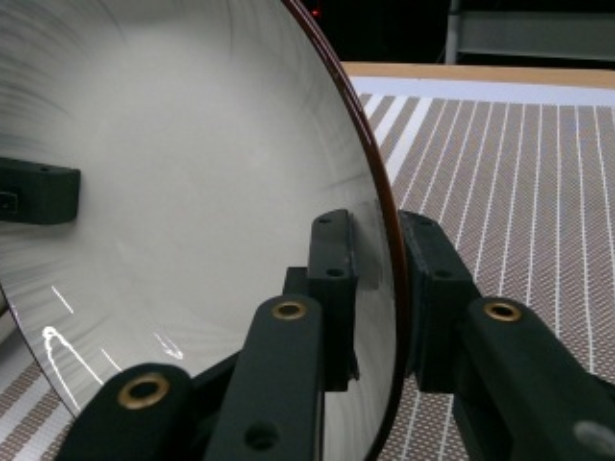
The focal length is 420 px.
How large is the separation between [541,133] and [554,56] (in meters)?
1.39

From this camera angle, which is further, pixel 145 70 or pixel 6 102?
pixel 6 102

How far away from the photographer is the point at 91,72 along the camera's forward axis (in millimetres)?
147

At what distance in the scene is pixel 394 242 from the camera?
7.9cm

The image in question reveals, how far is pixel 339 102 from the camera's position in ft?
0.31

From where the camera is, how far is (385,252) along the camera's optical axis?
0.09 meters

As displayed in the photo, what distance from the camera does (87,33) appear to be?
13.8 centimetres

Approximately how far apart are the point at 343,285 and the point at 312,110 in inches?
1.86

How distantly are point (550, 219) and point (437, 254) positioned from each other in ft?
0.60

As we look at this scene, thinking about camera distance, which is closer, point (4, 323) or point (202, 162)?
point (202, 162)

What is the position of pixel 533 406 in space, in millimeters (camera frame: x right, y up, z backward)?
(27, -21, -48)

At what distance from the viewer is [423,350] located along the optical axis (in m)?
0.08

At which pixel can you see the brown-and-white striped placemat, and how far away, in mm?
(552,193), 244 mm

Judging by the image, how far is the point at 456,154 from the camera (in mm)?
288

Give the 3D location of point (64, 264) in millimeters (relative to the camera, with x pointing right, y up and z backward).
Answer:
(-99, -14, -178)

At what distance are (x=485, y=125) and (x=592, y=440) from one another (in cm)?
30.7

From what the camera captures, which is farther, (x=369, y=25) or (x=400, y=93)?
(x=369, y=25)

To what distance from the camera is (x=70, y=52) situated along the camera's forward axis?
0.14m
